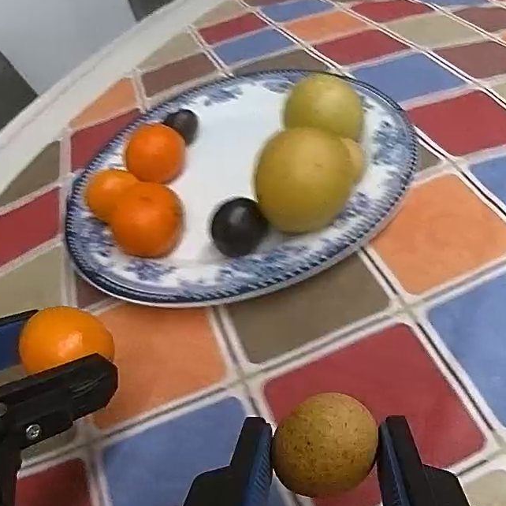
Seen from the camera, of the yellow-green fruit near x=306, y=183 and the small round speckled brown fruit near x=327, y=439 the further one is the yellow-green fruit.
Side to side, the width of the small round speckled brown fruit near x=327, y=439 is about 0.025 m.
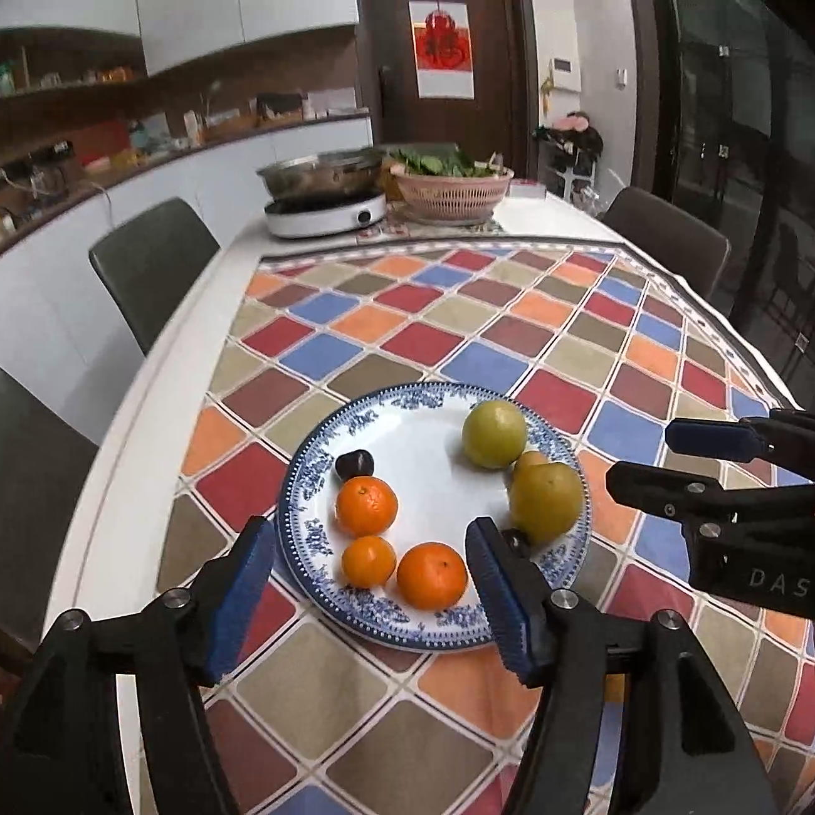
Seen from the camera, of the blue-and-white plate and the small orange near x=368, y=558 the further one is the blue-and-white plate.
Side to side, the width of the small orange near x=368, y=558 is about 0.031 m.
